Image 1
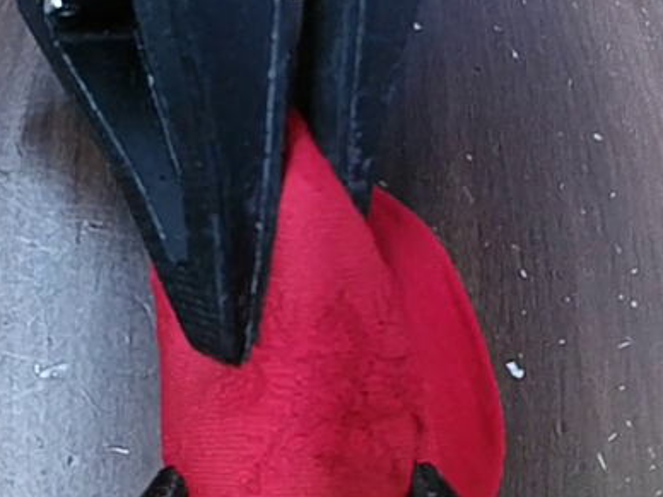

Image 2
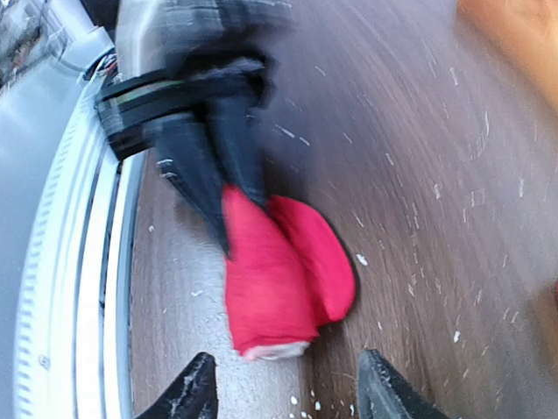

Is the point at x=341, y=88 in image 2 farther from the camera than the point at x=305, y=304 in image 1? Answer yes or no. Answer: yes
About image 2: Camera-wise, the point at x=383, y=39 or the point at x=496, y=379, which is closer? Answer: point at x=496, y=379
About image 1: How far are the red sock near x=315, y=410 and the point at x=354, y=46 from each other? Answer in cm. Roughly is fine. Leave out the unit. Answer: 5
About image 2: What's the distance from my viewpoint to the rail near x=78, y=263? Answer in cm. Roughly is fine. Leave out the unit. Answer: 20
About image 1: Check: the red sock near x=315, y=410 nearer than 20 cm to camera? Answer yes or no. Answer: yes
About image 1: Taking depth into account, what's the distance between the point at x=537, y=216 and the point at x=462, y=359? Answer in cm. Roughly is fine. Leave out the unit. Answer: 5
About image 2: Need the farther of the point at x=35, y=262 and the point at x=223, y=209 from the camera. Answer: point at x=35, y=262
